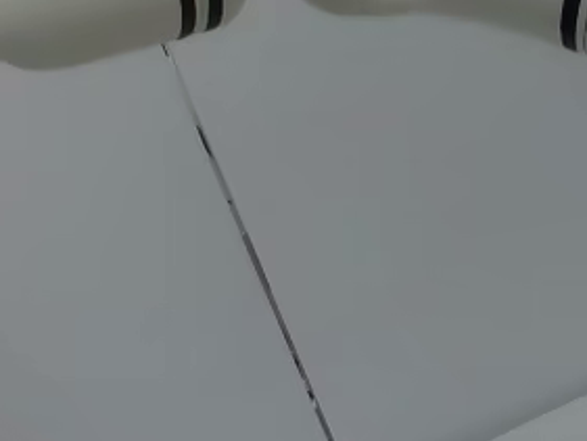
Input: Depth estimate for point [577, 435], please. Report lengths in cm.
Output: I'd say 86.4 cm.
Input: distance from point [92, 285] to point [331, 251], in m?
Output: About 0.171 m.
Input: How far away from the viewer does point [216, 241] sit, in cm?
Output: I'd estimate 90.4 cm.
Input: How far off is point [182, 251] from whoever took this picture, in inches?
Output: Depth: 35.4 in.
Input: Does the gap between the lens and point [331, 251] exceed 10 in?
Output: Yep
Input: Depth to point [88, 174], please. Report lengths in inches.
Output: Looks like 34.8 in.
